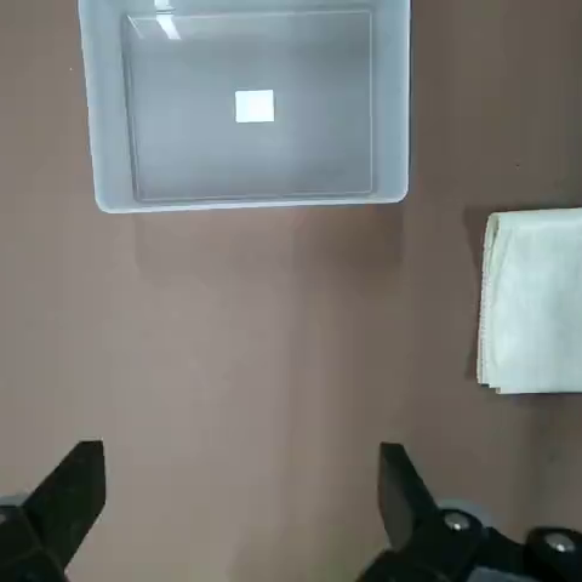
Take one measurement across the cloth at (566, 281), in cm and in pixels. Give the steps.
Actual span ≈ 23.7 cm
Endpoints: (566, 210), (566, 391)
Apparent span = 391 − 210 = 181 px
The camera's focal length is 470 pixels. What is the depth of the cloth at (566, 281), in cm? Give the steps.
Depth = focal length × actual span ÷ apparent span = 470 × 23.7 ÷ 181 = 61.5 cm
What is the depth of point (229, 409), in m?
0.63
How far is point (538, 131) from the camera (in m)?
0.57
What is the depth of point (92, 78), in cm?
46.7
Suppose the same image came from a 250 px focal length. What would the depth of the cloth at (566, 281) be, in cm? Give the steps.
Depth = focal length × actual span ÷ apparent span = 250 × 23.7 ÷ 181 = 32.7 cm
